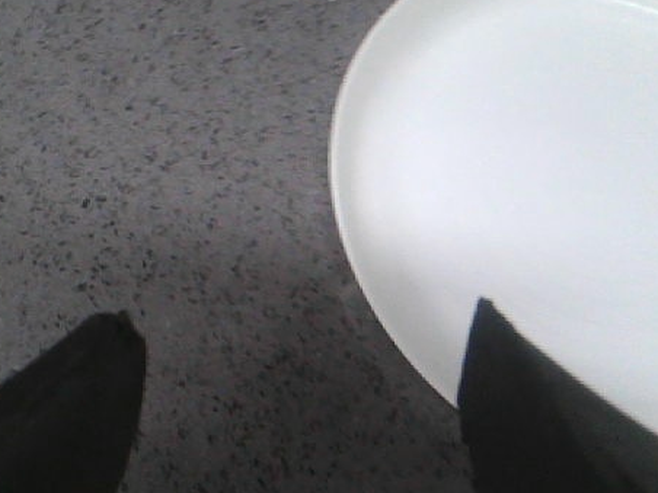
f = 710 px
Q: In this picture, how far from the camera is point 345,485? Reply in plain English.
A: Estimated at 0.213 meters.
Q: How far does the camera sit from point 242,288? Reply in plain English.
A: Depth: 0.231 meters.
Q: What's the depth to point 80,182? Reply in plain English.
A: The depth is 0.239 meters.
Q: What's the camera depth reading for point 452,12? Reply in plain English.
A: Depth: 0.258 meters.
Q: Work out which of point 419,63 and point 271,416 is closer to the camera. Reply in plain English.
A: Point 271,416 is the nearer one.
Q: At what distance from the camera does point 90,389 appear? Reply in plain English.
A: Around 0.096 meters.
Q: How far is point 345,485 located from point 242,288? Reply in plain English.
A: Close to 0.067 meters.
